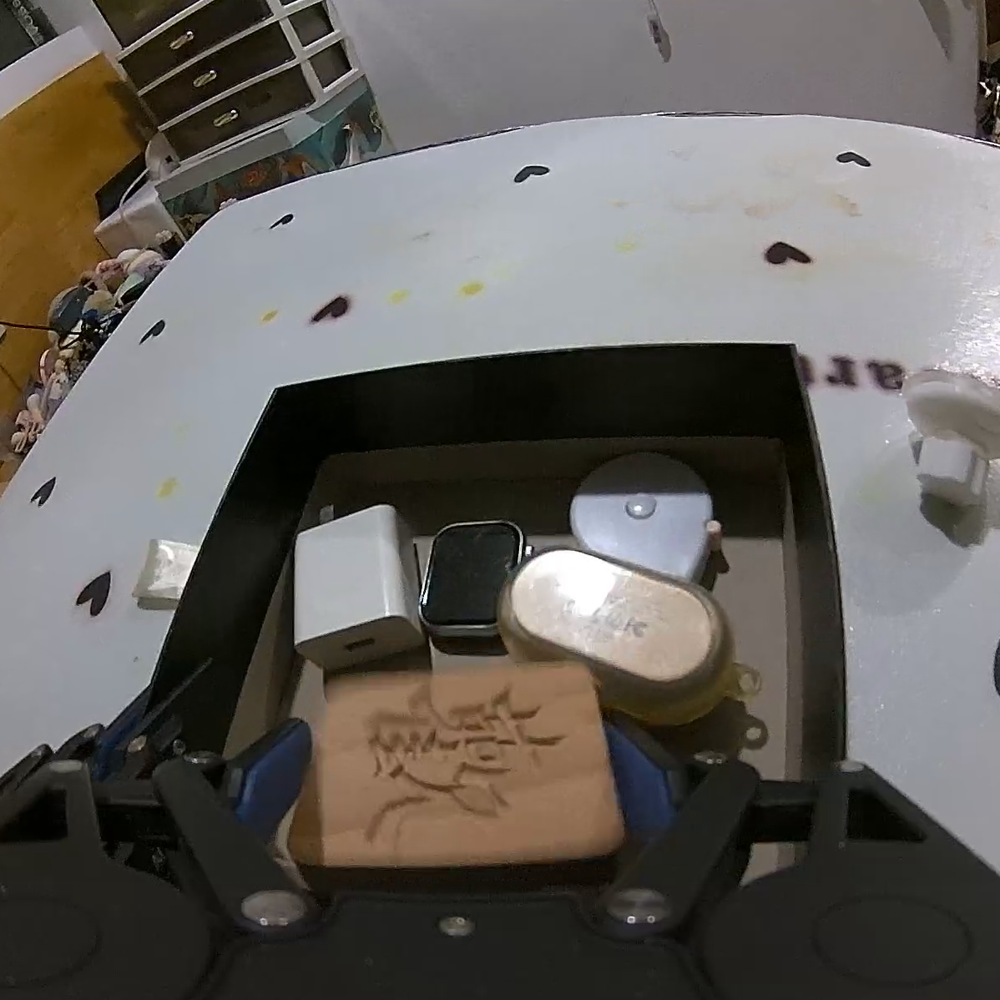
toward the engraved wooden block at (487, 766), the camera-relative depth direction for the small white cube at (357, 581): closer
The engraved wooden block at (487, 766) is the target; the vertical direction the small white cube at (357, 581) needs to travel in the image is down.
